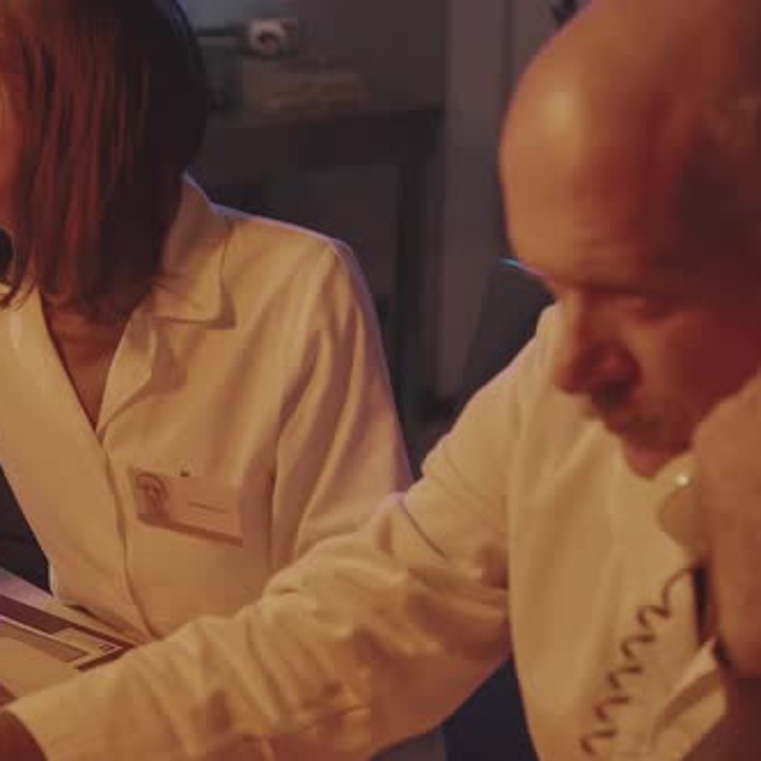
What's the depth to the name badge at x=189, y=505?

Around 215cm.

Please report the distance between the lens and point x=19, y=386.

Around 222cm.

How far apart are the name badge at x=189, y=505 and point x=19, y=386 in real space, point to point?

Around 18cm.

How far away from the viewer does point x=113, y=214 sit?

Around 215cm.

the depth at point x=67, y=457?

Around 219cm.

Please tell me the depth of point x=140, y=335 as seen from the camera.

Around 216cm.

